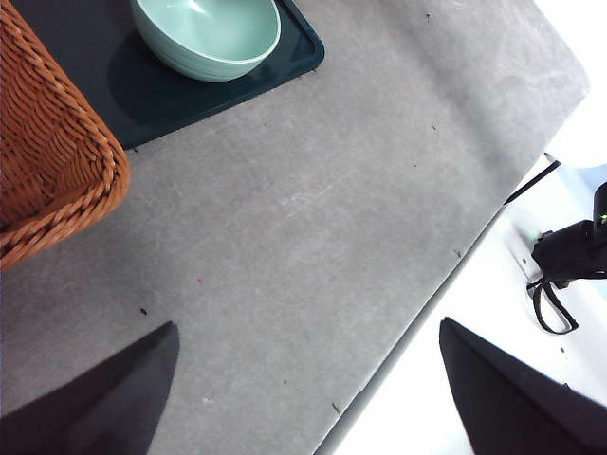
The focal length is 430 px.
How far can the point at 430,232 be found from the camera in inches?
17.73

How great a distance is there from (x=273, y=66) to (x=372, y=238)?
193mm

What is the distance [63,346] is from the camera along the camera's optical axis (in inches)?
10.19

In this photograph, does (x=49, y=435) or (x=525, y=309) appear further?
(x=525, y=309)

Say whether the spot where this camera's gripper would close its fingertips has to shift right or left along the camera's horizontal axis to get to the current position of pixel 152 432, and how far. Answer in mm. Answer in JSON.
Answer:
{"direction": "left", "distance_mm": 40}

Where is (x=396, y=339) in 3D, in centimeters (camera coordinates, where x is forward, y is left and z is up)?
(38.0, -7.6, -9.9)

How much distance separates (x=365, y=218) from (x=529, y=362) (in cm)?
23.4

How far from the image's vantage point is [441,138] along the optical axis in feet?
1.705

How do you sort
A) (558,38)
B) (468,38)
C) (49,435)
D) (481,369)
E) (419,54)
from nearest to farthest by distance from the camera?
(49,435)
(481,369)
(419,54)
(468,38)
(558,38)

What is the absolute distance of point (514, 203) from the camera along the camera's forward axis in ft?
1.794

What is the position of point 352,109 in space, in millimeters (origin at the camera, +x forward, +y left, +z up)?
(461, -45, 127)

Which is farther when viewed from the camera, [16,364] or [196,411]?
[196,411]

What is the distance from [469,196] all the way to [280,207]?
250 millimetres

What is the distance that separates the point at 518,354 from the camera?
448 millimetres

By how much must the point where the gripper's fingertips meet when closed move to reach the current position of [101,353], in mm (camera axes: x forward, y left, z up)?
(144, 130, -48)

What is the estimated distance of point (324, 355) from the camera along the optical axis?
34.0 centimetres

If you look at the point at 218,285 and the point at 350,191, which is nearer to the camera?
the point at 218,285

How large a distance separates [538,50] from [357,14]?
40.7cm

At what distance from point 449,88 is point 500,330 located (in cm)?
31.3

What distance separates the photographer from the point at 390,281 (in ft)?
1.314

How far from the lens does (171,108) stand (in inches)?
13.76

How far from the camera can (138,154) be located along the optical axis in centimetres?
32.6

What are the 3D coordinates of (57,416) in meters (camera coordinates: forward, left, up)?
(0.076, 0.045, -0.033)

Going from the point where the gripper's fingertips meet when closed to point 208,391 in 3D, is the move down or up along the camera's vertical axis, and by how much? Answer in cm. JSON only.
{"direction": "down", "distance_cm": 8.0}

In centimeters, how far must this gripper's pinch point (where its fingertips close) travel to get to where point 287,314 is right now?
21.9

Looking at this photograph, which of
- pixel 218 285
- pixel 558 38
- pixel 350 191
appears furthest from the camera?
pixel 558 38

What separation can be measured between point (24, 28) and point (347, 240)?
0.910 ft
